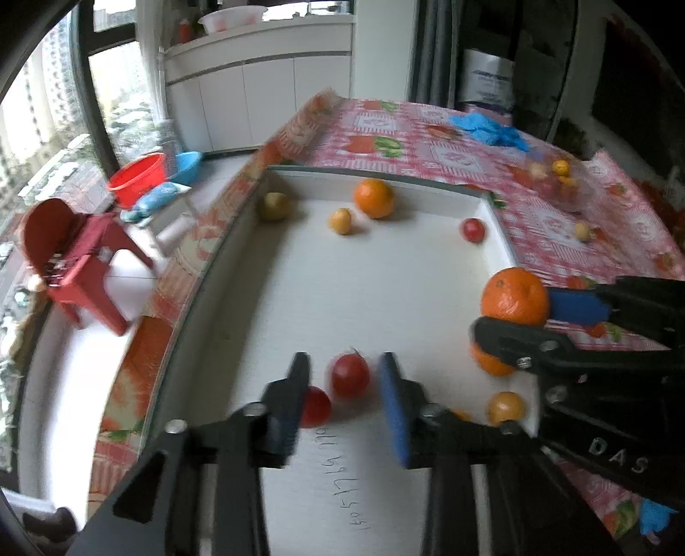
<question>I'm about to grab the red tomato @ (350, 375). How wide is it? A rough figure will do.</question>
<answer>20 mm</answer>
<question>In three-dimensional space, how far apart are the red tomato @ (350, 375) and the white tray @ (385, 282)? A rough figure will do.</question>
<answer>82 mm</answer>
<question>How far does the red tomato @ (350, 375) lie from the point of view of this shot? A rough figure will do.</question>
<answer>126 mm</answer>
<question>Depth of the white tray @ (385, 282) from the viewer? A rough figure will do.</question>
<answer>187 mm</answer>
